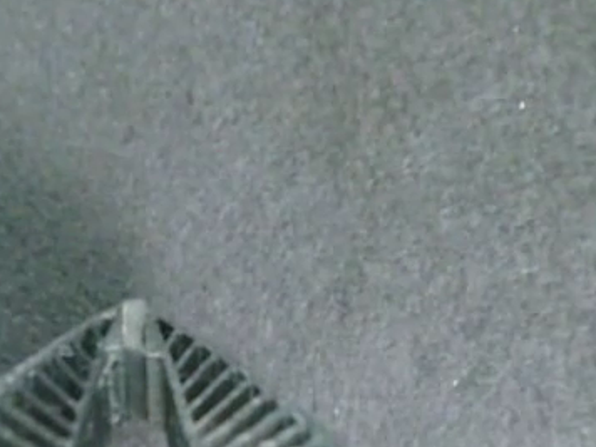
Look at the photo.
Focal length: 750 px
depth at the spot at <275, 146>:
129 mm
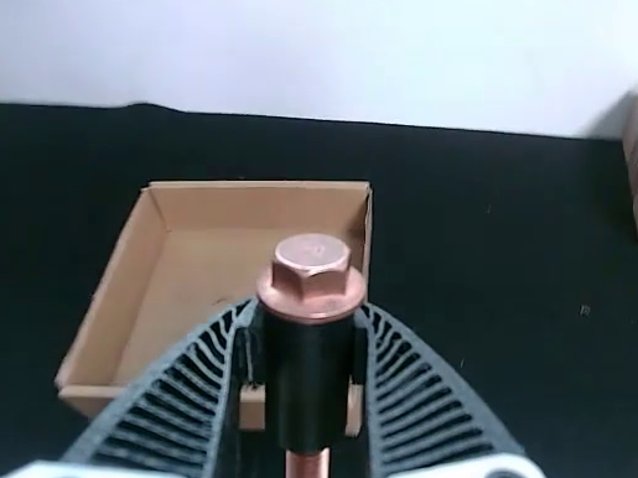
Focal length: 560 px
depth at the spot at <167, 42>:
467 mm
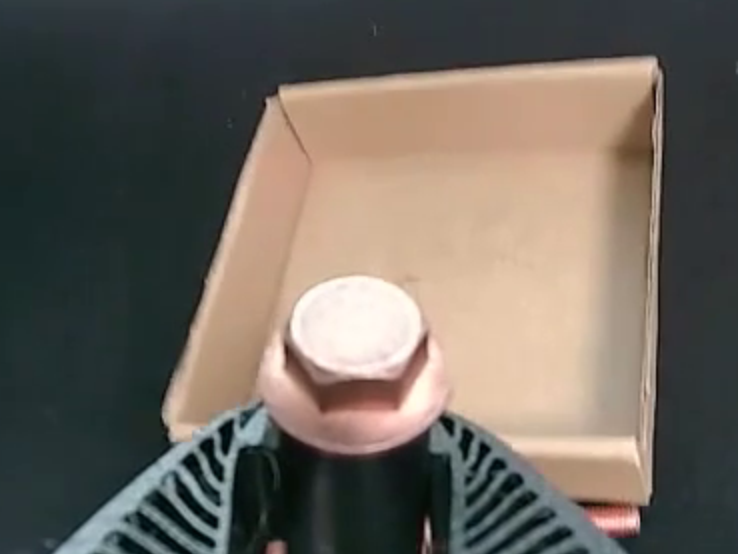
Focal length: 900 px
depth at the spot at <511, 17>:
427 mm
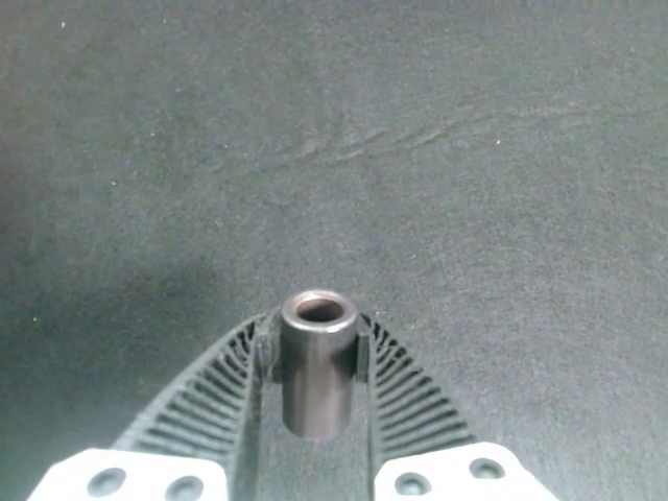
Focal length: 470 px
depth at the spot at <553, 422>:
209 mm
